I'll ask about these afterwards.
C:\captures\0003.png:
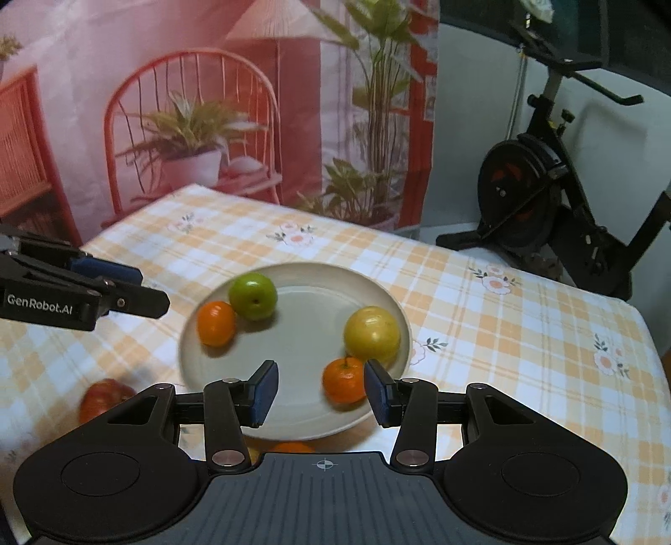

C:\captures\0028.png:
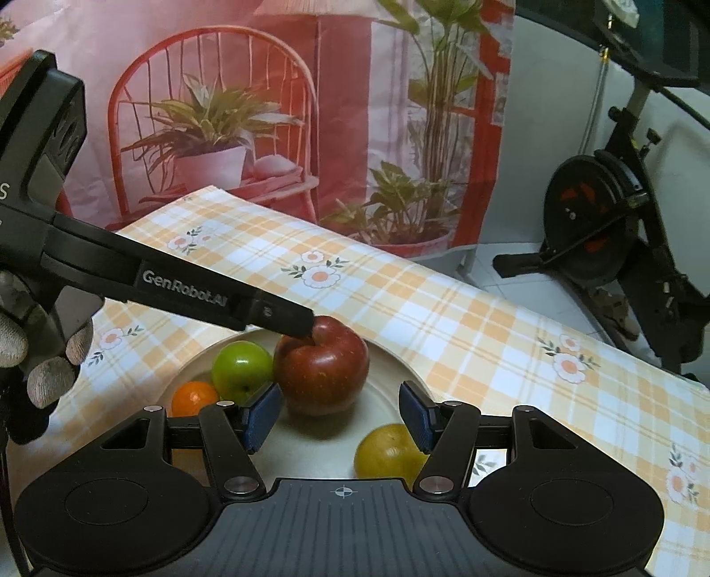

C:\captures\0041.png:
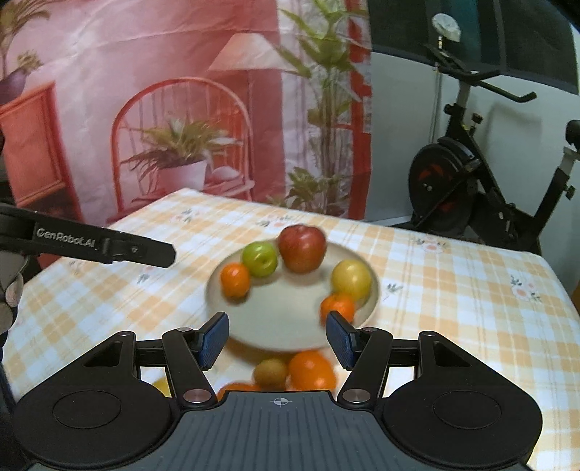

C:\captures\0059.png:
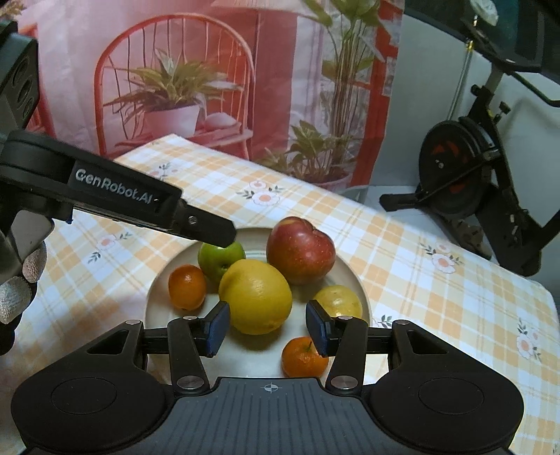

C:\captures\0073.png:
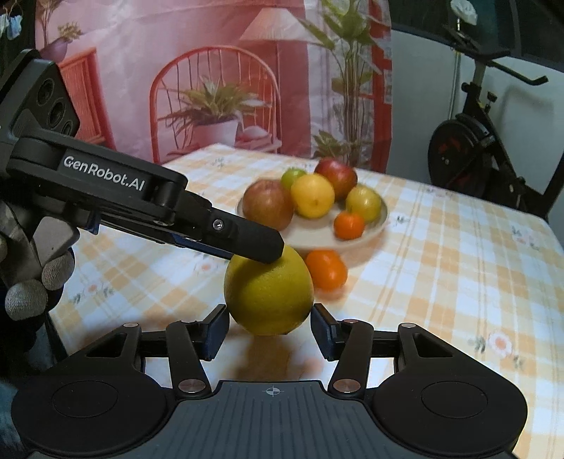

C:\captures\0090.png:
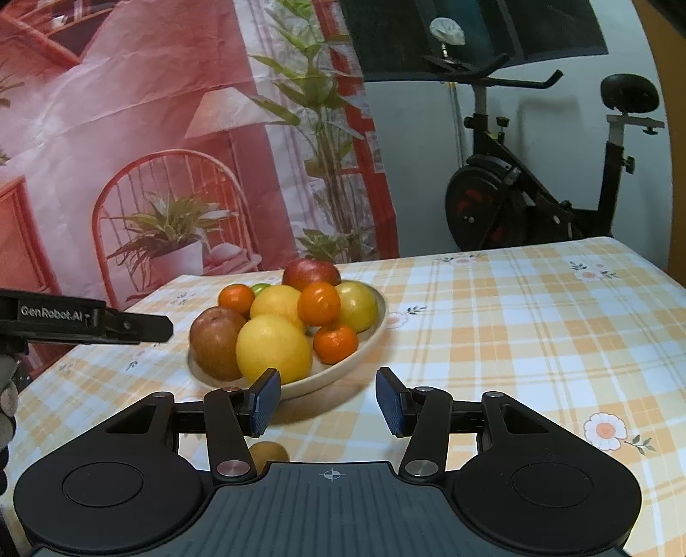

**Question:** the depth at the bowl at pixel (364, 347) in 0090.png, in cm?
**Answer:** 22.9

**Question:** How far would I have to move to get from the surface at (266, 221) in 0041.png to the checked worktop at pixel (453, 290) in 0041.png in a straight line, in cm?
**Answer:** 33.6

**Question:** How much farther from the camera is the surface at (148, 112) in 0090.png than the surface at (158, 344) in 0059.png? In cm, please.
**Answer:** 50.5

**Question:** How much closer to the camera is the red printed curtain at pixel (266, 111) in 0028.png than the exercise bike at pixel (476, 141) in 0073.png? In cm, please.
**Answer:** 31.7

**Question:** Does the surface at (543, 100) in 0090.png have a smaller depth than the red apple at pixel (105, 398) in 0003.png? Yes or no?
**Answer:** no

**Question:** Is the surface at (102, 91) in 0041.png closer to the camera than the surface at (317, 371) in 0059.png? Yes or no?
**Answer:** no

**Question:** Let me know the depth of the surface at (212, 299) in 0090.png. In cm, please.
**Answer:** 49.8

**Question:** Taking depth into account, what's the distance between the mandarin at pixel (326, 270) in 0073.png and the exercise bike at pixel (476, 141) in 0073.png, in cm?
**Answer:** 119.1

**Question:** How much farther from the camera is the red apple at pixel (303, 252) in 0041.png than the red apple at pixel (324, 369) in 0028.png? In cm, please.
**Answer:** 12.9

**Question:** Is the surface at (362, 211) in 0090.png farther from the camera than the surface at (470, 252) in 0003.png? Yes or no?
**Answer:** no

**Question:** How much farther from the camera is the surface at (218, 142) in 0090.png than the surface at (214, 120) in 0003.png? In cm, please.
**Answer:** 12.4

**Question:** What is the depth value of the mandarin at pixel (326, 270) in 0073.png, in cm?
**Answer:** 22.9

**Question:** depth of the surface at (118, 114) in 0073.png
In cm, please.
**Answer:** 60.8

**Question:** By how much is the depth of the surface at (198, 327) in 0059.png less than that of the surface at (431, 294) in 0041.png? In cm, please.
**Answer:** 19.6

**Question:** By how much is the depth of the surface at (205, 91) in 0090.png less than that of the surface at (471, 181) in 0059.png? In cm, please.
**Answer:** 19.3

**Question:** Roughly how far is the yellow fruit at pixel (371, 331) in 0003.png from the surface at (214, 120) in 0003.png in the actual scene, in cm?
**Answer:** 60.9

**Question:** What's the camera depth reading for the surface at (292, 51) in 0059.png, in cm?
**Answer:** 55.2

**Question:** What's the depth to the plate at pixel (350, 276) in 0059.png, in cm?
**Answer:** 24.2

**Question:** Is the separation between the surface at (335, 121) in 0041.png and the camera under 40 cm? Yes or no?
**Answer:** no

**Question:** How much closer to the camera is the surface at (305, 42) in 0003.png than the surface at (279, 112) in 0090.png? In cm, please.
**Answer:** 22.5

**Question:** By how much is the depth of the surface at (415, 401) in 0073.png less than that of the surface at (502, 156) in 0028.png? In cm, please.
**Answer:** 105.5

